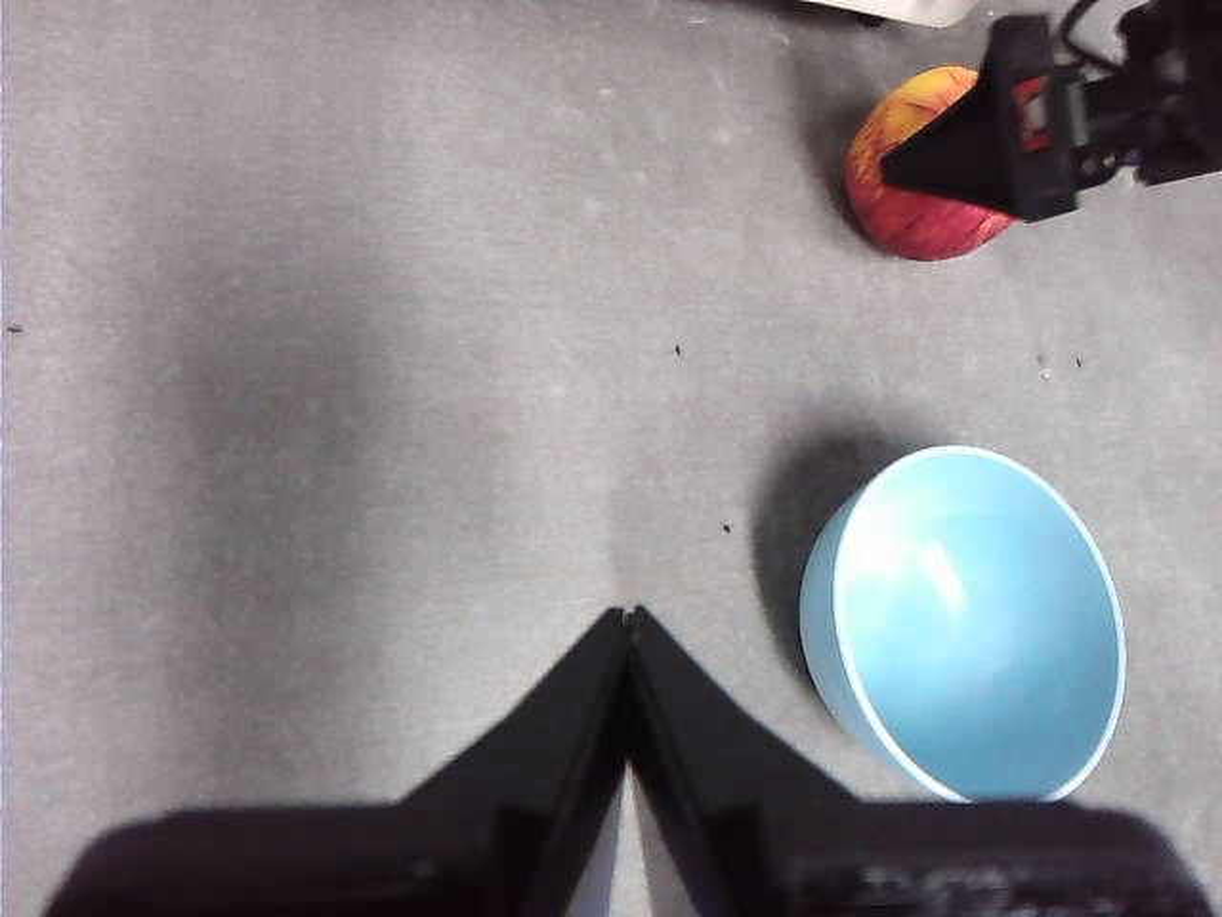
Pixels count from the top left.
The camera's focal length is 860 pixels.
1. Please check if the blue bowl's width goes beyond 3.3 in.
yes
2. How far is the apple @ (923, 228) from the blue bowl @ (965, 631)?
6.6 in
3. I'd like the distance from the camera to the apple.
14.4 in
